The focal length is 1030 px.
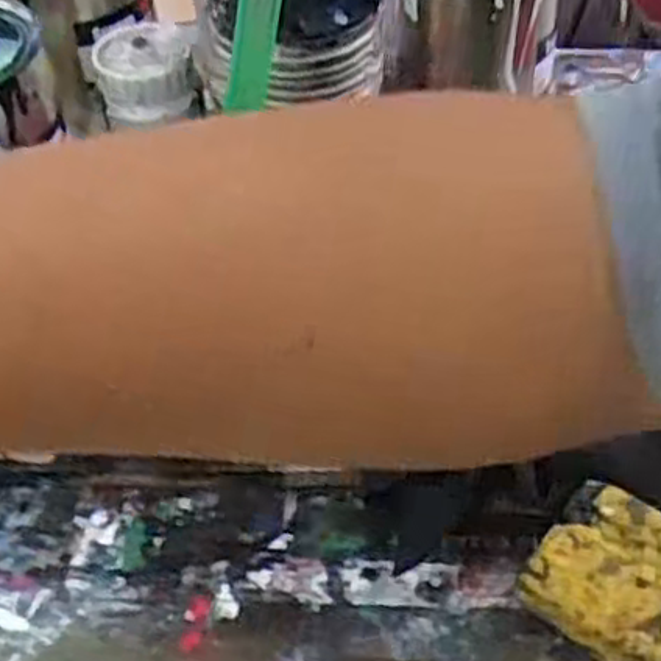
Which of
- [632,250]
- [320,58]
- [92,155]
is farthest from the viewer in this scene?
[320,58]

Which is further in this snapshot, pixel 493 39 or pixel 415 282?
pixel 493 39

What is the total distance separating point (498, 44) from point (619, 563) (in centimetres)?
35.0

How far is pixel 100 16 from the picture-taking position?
677 millimetres

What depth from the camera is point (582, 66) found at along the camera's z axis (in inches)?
31.31

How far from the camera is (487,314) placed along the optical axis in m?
0.243

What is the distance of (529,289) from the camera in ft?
0.789

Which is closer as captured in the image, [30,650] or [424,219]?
[424,219]

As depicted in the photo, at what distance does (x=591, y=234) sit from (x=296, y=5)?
0.366 metres

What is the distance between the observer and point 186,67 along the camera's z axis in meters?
0.619

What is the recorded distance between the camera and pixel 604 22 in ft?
6.435

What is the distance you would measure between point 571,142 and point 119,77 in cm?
42.8

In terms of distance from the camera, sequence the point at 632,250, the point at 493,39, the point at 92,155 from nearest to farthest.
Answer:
1. the point at 92,155
2. the point at 632,250
3. the point at 493,39

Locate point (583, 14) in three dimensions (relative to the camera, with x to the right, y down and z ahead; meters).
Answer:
(0.476, -0.594, 1.898)

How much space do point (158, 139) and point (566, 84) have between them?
63.5 centimetres

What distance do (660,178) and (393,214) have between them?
0.064m

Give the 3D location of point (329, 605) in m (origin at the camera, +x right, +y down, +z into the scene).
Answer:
(0.000, 0.133, 0.502)

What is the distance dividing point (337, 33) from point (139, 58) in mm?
131

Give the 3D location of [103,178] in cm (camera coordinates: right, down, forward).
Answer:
(-4.6, -3.1, 20.6)

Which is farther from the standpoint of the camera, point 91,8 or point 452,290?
point 91,8

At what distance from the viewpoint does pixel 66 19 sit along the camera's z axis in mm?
667

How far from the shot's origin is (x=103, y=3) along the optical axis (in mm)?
693

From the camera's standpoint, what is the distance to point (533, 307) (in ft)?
0.795
